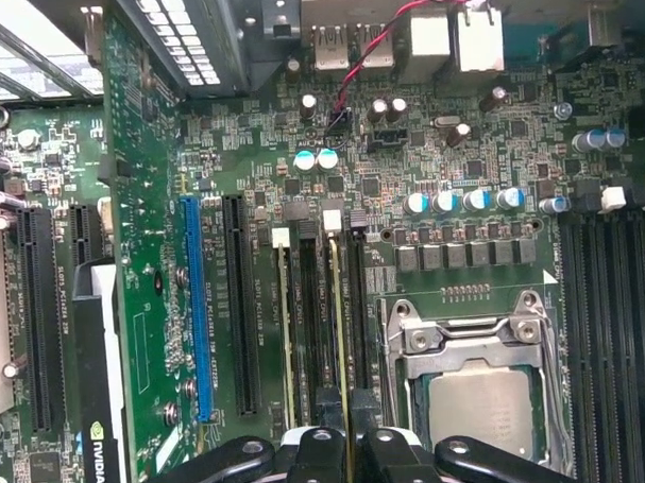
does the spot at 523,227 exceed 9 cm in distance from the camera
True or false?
true
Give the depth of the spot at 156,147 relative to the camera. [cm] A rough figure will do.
In this image, the depth of the spot at 156,147 is roughly 14 cm.
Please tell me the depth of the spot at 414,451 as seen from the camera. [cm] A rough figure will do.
The spot at 414,451 lies at roughly 11 cm from the camera.
